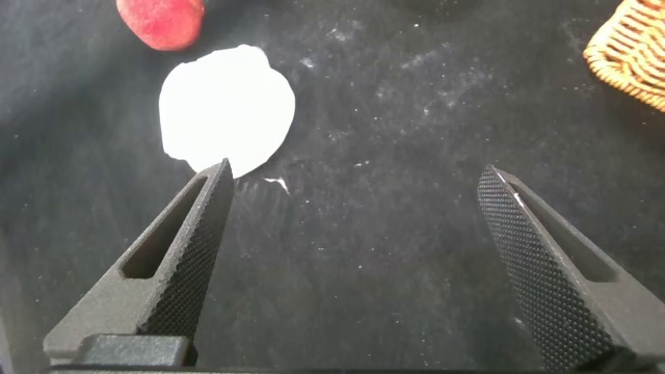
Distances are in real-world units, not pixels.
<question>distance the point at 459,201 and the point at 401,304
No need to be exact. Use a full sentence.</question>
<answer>A straight line from the point at 459,201 to the point at 401,304 would be 72 mm long.</answer>
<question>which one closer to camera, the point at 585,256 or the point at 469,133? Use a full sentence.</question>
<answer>Looking at the point at 585,256 and the point at 469,133, the camera sits closer to the point at 585,256.</answer>
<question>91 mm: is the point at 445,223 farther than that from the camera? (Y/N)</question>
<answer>Y</answer>
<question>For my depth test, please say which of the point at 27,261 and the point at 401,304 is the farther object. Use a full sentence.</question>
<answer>Of the point at 27,261 and the point at 401,304, the more remote from the camera is the point at 27,261.</answer>
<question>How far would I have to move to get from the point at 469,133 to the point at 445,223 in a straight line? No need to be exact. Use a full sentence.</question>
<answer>The direct distance between the point at 469,133 and the point at 445,223 works out to 62 mm.</answer>
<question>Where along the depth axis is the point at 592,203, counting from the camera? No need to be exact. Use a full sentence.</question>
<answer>From the lens, the point at 592,203 is about 185 mm away.</answer>
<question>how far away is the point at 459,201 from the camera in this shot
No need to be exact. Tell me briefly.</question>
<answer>The point at 459,201 is at a depth of 207 mm.</answer>
